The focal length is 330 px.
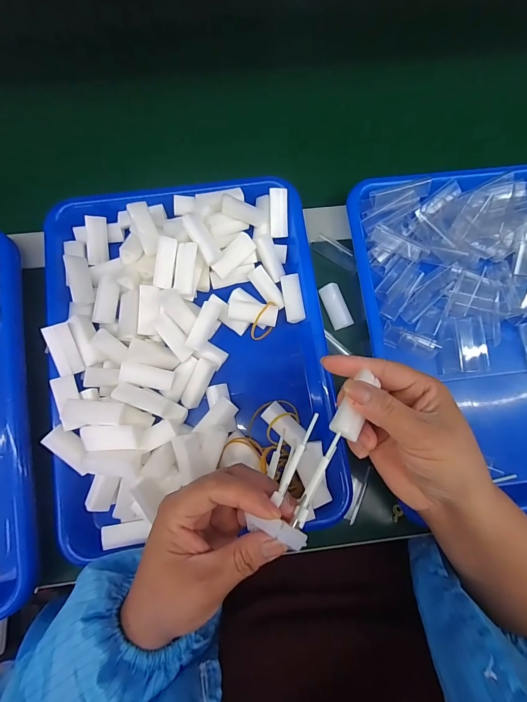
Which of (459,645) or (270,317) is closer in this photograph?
(459,645)

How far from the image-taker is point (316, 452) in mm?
298

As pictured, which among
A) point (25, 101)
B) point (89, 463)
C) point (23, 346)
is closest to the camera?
point (89, 463)

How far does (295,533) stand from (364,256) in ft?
0.83

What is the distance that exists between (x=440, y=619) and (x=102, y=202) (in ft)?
1.42

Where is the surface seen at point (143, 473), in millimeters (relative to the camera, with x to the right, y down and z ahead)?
(-94, 96, 261)

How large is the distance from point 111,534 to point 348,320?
0.935ft

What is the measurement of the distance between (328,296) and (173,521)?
23.9 centimetres

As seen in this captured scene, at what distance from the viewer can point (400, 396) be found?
0.769 ft

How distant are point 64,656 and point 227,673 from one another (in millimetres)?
93

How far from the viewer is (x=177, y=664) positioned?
0.21m

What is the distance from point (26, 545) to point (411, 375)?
0.32 metres

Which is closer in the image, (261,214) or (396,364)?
(396,364)

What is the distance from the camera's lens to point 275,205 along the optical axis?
0.33 metres

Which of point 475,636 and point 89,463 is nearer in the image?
point 475,636

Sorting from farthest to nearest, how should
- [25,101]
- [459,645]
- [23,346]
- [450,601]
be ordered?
[25,101], [23,346], [450,601], [459,645]

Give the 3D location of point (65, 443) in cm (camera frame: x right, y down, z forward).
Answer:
(-16.3, 7.6, 27.4)

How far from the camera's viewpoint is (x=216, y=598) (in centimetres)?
18.2

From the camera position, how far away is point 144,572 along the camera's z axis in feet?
0.66

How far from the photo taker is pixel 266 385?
0.33 metres

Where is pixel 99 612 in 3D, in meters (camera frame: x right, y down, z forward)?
(-0.097, 0.156, 0.198)

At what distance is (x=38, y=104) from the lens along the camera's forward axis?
90.6cm

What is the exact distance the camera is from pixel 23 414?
0.923 ft
